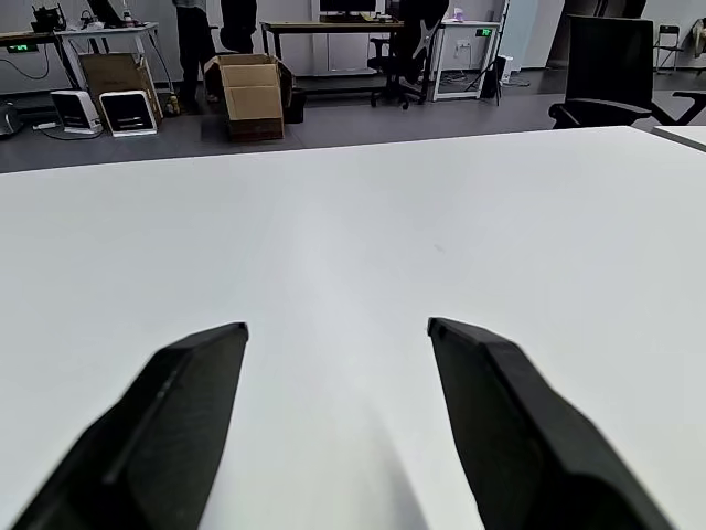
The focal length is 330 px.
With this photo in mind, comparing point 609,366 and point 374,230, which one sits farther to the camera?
point 374,230

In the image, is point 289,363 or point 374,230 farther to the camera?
point 374,230

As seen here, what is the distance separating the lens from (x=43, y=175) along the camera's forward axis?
331 millimetres

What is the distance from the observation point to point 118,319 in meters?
0.188

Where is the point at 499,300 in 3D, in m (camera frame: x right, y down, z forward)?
(0.088, 0.007, 0.198)

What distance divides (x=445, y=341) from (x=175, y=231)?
0.772 ft

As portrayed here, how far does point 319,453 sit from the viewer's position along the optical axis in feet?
0.417

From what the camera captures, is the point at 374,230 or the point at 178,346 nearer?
the point at 178,346

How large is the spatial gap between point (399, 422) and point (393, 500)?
0.094ft

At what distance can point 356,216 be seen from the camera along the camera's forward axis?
26.9 centimetres

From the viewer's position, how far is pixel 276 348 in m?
0.168

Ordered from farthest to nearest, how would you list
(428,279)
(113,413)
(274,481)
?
1. (428,279)
2. (274,481)
3. (113,413)

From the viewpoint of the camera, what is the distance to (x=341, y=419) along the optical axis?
0.137 meters

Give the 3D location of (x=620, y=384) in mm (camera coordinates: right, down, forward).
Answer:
(125, 44, 155)

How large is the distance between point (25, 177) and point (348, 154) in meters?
0.325

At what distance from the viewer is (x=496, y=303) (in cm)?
19.7

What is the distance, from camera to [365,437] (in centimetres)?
13.0

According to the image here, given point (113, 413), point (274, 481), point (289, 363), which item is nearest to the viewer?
point (113, 413)

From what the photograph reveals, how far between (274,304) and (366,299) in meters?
0.054

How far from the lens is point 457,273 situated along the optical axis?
217 millimetres

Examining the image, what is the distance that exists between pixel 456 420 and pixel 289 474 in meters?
0.068

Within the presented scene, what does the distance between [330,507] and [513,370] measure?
0.085 m

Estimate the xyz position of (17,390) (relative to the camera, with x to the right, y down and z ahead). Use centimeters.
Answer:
(-15.6, 4.7, 15.4)
